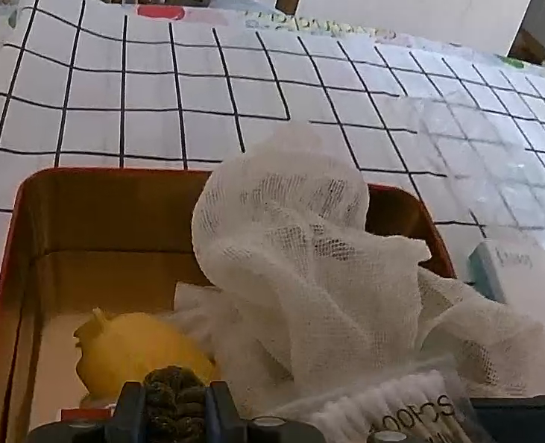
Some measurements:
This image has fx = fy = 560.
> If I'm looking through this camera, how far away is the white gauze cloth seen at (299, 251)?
192 millimetres
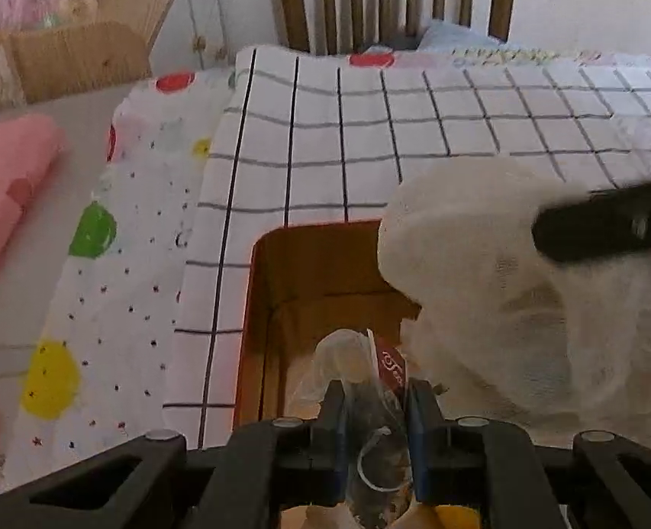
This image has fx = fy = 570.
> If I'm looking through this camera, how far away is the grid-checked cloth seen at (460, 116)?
430 millimetres
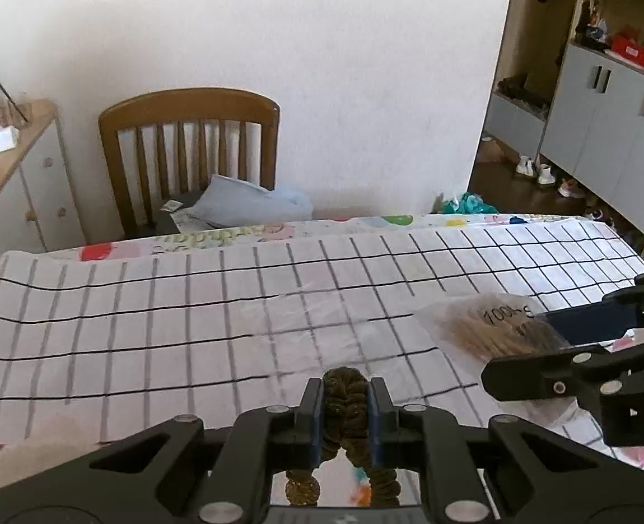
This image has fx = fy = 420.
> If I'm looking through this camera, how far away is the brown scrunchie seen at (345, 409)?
126 millimetres
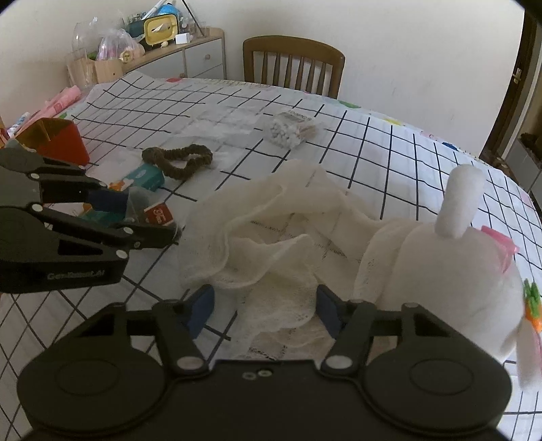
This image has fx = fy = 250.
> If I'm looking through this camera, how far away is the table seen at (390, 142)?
301 millimetres
